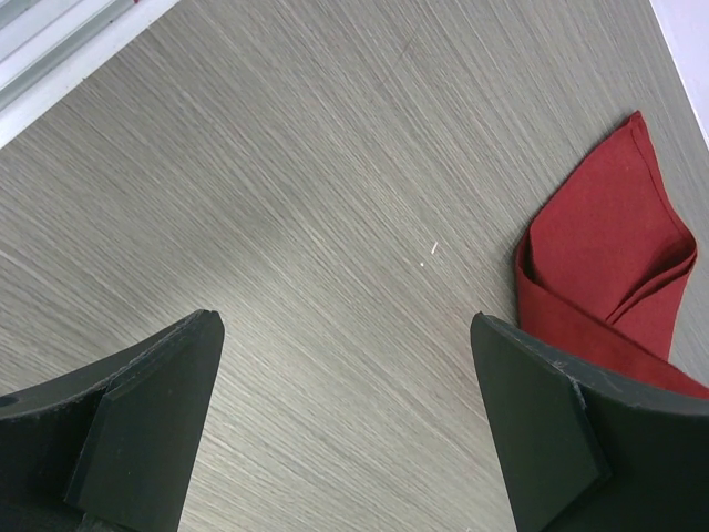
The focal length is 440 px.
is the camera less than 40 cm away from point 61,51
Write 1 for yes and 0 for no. 1
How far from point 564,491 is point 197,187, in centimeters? About 25.1 cm.
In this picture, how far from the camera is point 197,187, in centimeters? Depth: 27.1 cm.
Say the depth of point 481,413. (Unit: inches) Roughly 15.8 in from the viewpoint.
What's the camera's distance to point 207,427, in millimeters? Depth: 290 mm.
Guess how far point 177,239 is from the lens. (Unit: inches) Depth: 10.6 in.
